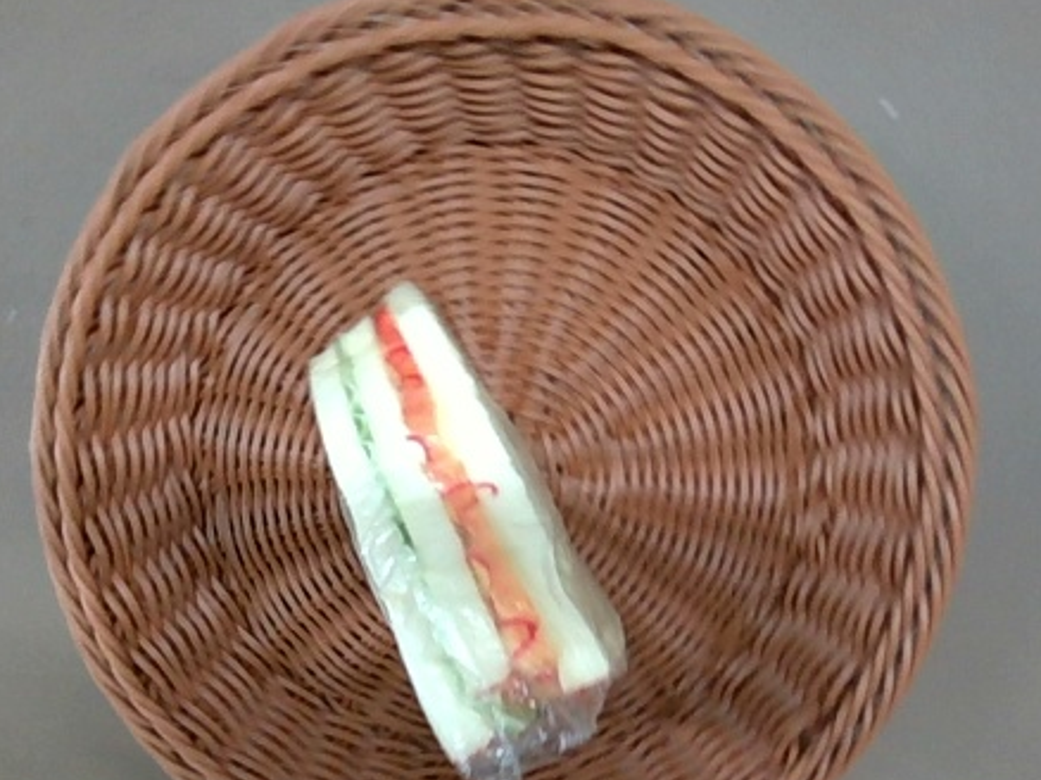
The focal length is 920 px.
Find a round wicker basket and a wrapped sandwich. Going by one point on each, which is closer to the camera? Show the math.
Round wicker basket: pixel (773, 296), depth ≈ 31.0 cm
Wrapped sandwich: pixel (462, 552), depth ≈ 24.4 cm
Compare the depths: 24.4 < 31.0
Closer: wrapped sandwich
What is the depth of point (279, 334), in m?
0.324
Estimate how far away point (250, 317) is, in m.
0.322
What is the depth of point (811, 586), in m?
0.317
